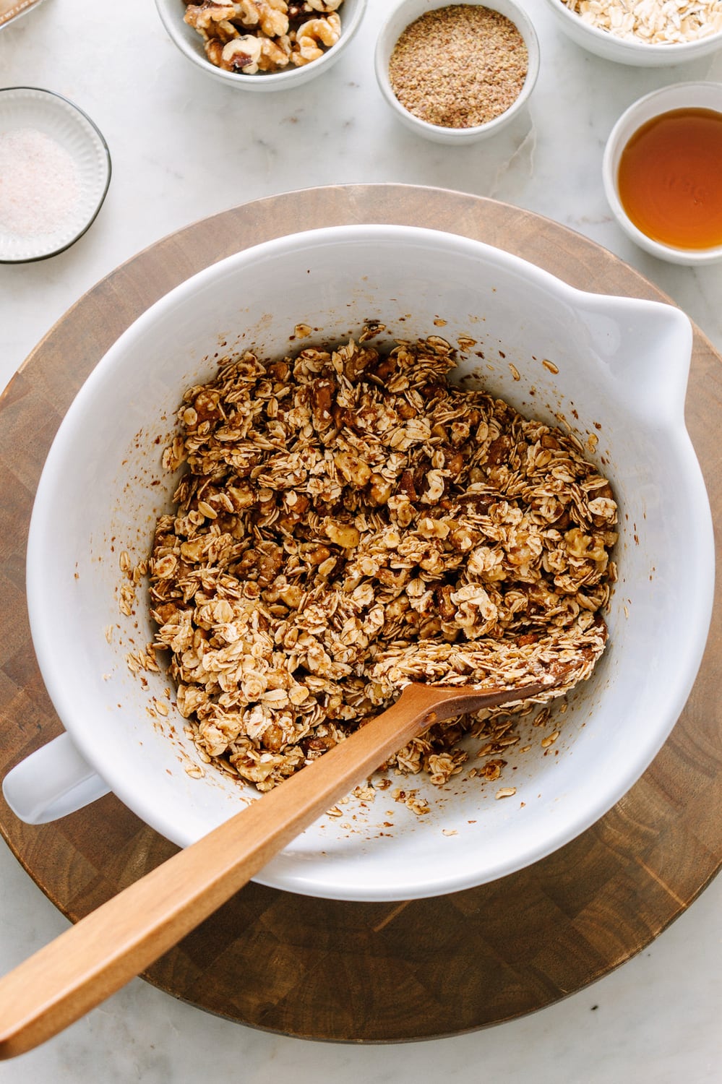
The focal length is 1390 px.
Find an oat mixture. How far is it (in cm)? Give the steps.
Position in the image: (366, 553)
Opposite edges: (152, 602), (611, 498)
Size in pixels = √((611 − 152)² + (602 − 498)²) = 471 px
Real size ≈ 18.5 cm
Depth = focal length × real size / size in pixels = 1390 × 18.5 / 471 = 54.6 cm
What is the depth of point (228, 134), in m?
0.67
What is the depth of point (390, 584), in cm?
54.3
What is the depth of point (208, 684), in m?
0.54
